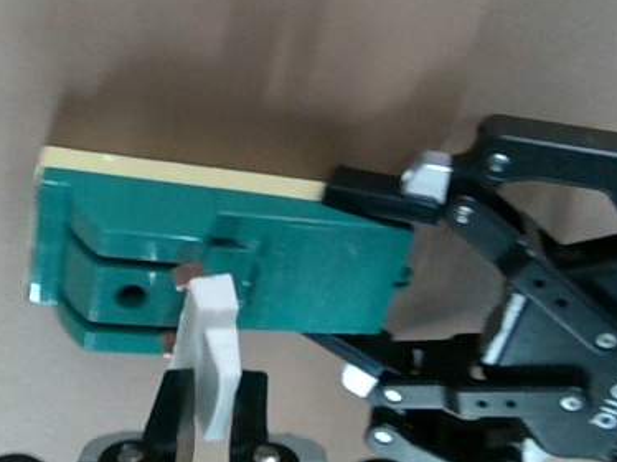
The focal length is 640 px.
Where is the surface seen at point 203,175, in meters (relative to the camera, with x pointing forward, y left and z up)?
(0.201, 0.033, 0.018)

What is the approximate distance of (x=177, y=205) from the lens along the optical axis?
0.181m

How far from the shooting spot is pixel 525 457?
0.777ft

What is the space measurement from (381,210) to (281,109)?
1.79 inches

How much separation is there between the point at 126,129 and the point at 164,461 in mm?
109

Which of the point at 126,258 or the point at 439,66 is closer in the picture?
the point at 126,258

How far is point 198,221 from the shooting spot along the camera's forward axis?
17.7 cm

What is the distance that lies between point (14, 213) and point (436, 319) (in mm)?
168

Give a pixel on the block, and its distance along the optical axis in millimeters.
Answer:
[258, 248], 194 millimeters

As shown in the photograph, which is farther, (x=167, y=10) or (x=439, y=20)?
(x=439, y=20)

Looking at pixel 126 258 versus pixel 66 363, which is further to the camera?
pixel 66 363

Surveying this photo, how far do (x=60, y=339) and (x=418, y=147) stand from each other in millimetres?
145

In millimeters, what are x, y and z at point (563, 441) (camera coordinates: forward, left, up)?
(222, -83, -69)

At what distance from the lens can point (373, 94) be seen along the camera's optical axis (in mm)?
210

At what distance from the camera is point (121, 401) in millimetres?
251

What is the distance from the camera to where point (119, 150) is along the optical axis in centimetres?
19.8

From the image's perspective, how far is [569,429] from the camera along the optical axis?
21.9 centimetres

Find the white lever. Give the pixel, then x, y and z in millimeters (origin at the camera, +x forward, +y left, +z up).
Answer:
(211,340), at (151, 23, -26)

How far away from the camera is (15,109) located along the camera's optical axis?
0.183m
